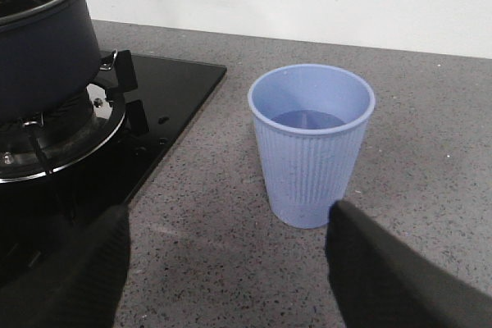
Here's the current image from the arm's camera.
Q1. Is the light blue ribbed cup less than 20 centimetres from the gripper's fingertips?
(a) Yes (b) No
A1. a

